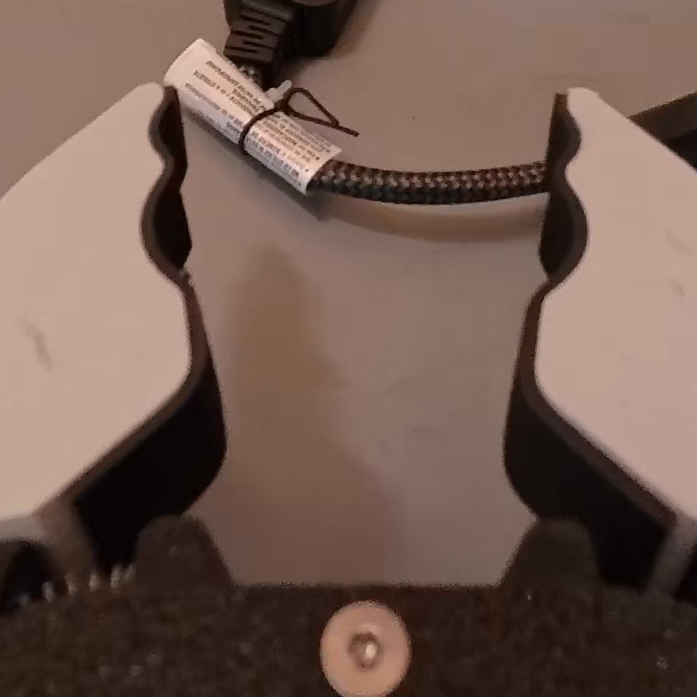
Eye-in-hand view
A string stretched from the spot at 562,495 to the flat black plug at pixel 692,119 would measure 5.7 inches.
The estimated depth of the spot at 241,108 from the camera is 7.3 inches.
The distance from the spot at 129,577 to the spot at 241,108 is 5.5 inches.
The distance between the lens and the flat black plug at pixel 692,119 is 7.1 inches.
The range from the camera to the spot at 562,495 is 3.1 inches.
